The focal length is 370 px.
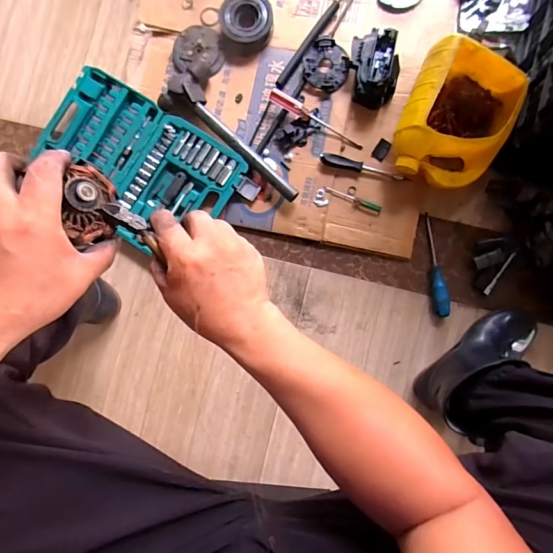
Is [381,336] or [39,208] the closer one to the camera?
[39,208]

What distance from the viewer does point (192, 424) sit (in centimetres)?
71.4

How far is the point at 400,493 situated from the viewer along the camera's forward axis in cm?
27.7

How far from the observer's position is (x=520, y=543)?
0.270 meters

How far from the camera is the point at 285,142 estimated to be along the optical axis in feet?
2.320

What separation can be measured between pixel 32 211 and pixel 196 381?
0.534 metres

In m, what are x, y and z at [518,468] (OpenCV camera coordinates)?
(0.218, 0.172, 0.330)

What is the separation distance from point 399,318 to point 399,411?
1.362 ft

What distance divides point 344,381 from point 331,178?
0.484 m

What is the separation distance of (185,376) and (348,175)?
50.3cm

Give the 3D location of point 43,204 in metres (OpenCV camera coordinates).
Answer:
(-0.161, -0.050, 0.255)

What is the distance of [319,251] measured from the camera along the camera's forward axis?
71.4cm

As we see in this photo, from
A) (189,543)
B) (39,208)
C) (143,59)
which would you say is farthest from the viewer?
(143,59)

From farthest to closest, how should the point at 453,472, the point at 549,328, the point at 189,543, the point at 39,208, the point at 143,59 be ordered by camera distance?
the point at 143,59
the point at 549,328
the point at 189,543
the point at 453,472
the point at 39,208

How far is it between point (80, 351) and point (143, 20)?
68.4 centimetres

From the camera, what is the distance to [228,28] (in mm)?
704

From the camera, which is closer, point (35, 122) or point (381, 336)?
point (381, 336)

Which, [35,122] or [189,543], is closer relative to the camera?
[189,543]

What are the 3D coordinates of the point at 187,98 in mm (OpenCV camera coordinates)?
(-167, -336, 693)

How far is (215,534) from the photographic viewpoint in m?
0.358

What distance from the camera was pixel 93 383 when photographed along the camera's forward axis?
0.719 meters

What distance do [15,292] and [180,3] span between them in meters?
0.764

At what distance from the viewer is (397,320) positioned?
703 millimetres
